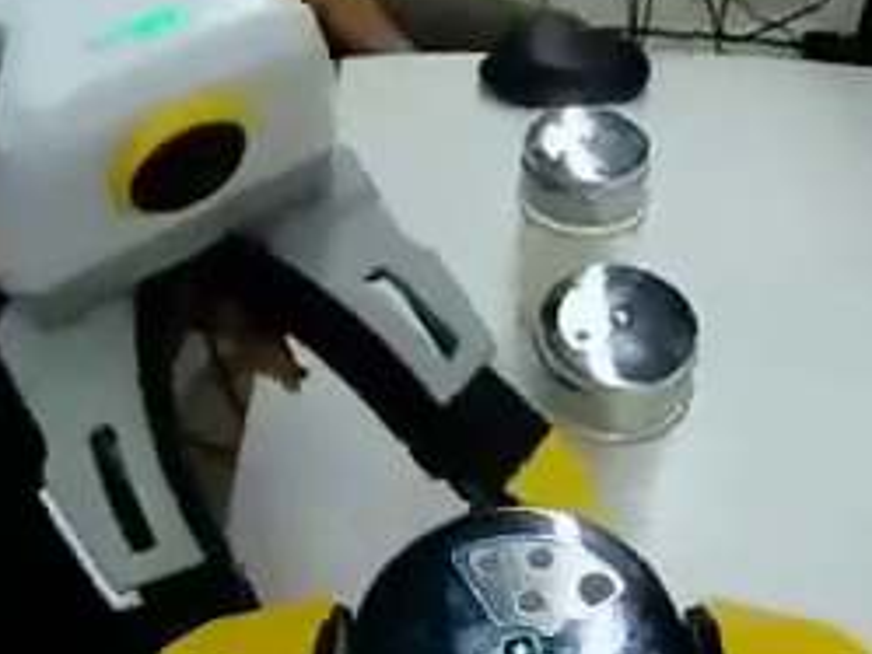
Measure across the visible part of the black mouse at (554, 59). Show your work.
True span ≈ 9.9 cm
Edge pixels: (485, 59), (646, 59)
Span in pixels = 646 - 485 = 161 px
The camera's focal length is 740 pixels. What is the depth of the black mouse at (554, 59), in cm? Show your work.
Depth = focal length × true span / span in pixels = 740 × 9.9 / 161 = 45.5 cm
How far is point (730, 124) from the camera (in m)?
0.41
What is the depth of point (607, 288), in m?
0.20
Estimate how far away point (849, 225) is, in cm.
35.7
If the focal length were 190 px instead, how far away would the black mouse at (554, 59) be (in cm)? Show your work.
Depth = focal length × true span / span in pixels = 190 × 9.9 / 161 = 11.7 cm
